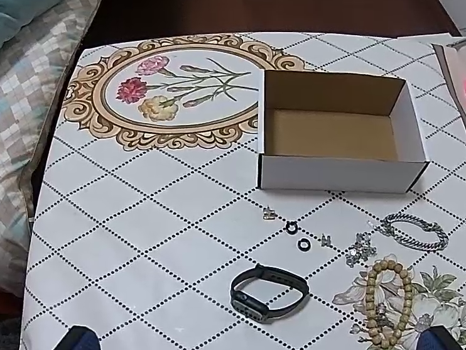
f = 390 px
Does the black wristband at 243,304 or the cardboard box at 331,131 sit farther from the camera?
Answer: The cardboard box
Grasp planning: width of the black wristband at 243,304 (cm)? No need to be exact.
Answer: 7 centimetres
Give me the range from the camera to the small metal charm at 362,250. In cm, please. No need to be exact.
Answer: 41 centimetres
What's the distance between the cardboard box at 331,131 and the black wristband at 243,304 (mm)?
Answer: 238 millimetres
